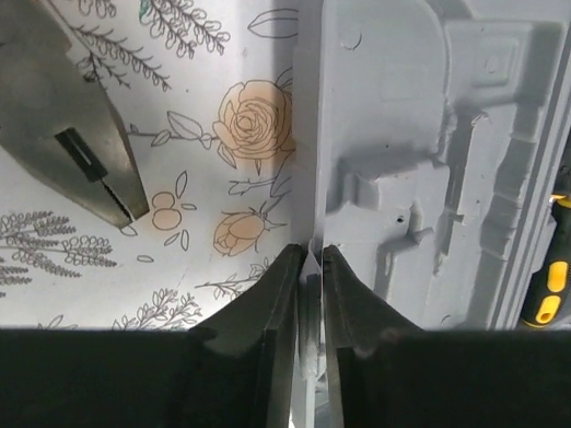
Q1. Looking from the camera, should the label 'the black-and-orange screwdriver at (x=549, y=287) is on the left of the pliers at (x=60, y=126)' be rejected?
A1. Yes

Q2. With the gripper at the image centre, which of its sides is more likely to bump the black-and-orange screwdriver at (x=549, y=287), left or right?
A2. Right

